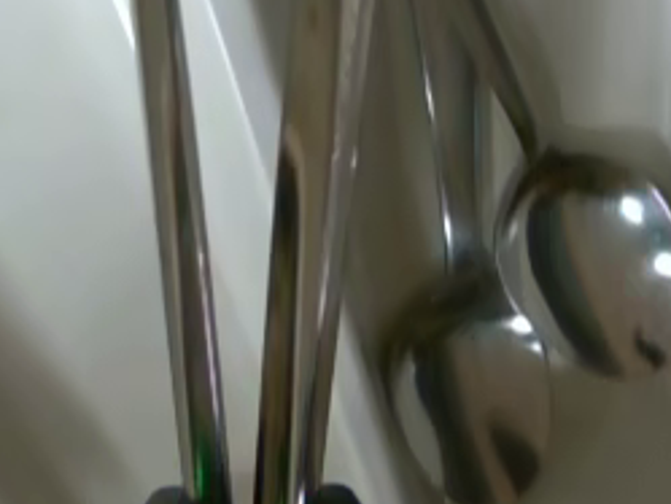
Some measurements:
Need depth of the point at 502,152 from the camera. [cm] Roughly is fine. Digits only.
19

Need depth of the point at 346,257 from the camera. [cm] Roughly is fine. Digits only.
19

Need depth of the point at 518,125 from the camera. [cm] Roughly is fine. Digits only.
19

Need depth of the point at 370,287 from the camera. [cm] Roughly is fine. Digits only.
20

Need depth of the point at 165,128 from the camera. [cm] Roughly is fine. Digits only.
16

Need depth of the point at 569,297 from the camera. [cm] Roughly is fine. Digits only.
20

